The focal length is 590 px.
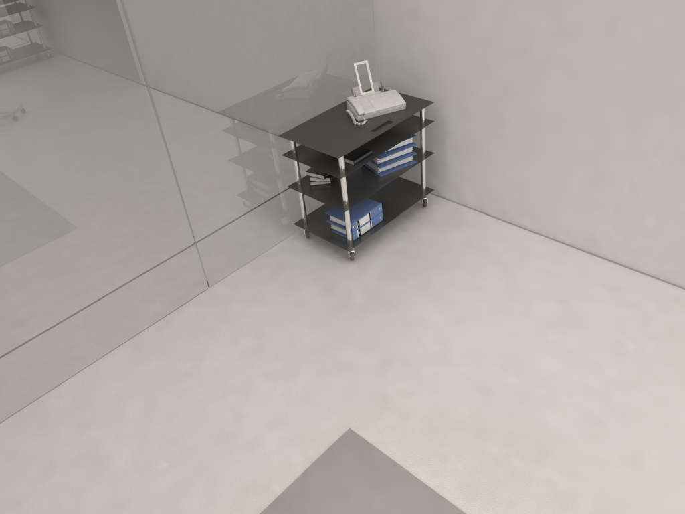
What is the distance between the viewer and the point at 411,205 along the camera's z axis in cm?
448

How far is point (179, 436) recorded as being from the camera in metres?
3.17

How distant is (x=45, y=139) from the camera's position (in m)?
2.95

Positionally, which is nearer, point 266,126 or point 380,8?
point 266,126

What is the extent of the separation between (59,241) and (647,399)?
3225 millimetres

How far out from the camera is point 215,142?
371 cm

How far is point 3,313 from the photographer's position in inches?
123

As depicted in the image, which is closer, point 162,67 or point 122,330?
point 162,67

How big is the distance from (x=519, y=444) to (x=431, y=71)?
8.52 feet

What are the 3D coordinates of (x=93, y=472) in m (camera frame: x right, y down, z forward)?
(-1.27, 1.11, 3.04)

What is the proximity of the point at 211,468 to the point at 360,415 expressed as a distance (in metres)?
0.81

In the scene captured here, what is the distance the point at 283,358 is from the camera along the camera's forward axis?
355 cm

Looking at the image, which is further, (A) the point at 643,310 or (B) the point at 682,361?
(A) the point at 643,310

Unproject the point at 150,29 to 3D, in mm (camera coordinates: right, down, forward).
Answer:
(-1014, -1205, 3137)

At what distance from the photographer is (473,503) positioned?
2.72 m

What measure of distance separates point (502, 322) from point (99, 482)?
240 centimetres

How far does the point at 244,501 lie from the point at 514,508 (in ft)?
4.13

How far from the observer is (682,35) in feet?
9.87

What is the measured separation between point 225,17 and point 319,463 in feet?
8.29

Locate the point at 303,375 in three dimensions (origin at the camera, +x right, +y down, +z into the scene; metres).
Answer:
(-0.23, 0.69, 3.42)

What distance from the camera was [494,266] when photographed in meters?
4.04

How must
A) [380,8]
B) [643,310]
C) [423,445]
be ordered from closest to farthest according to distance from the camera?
1. [423,445]
2. [643,310]
3. [380,8]

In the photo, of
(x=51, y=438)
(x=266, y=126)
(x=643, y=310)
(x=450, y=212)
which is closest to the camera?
(x=51, y=438)
